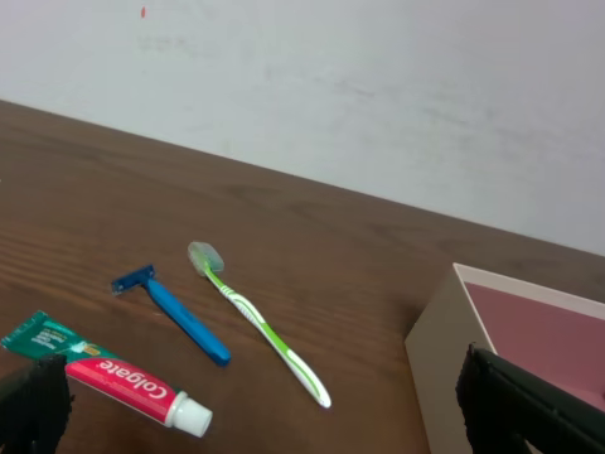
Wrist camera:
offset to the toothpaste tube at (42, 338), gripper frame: 14 centimeters to the left, 11 centimeters down and 14 centimeters forward
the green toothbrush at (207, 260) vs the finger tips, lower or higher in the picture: higher
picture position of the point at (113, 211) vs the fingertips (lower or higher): higher
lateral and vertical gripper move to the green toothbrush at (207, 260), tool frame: 5 centimeters to the left and 12 centimeters down
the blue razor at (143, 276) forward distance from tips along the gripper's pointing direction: 22 centimeters
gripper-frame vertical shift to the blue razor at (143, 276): 12 centimeters down
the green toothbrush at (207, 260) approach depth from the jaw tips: 26 centimeters
